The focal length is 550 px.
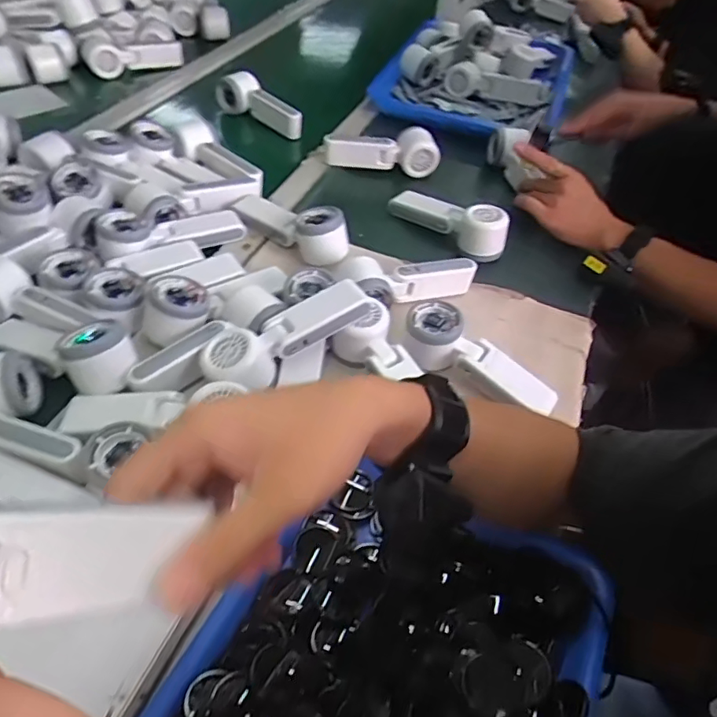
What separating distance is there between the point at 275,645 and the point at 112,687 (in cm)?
10.2

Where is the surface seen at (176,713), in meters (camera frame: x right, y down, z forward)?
(-0.113, 0.220, 0.342)

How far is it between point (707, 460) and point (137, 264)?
55.6cm

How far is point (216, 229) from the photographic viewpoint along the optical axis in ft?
2.175

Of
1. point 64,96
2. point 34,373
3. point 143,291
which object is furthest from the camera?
point 64,96

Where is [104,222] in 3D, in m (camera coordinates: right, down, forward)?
(-0.282, -0.152, 0.612)

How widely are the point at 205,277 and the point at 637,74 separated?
1273 millimetres

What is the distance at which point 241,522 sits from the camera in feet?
0.787

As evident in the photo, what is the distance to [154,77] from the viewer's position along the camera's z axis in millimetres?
992

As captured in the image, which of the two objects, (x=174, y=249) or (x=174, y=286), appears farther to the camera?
(x=174, y=249)

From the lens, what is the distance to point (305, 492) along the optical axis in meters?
0.252

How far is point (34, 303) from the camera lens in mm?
529

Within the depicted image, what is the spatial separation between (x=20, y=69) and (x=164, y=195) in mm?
474

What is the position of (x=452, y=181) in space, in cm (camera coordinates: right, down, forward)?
(14.7, -27.7, 85.9)

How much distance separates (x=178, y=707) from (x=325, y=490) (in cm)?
20.5

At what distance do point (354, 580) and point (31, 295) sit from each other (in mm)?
406

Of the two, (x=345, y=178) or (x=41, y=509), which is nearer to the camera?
(x=41, y=509)

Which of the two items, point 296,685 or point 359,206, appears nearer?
point 296,685

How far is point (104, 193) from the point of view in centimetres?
66.8

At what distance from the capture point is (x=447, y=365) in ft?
1.874

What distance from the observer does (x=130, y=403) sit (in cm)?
47.3

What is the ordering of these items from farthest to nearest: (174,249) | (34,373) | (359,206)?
(359,206) > (174,249) > (34,373)

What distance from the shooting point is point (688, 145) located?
0.922 m
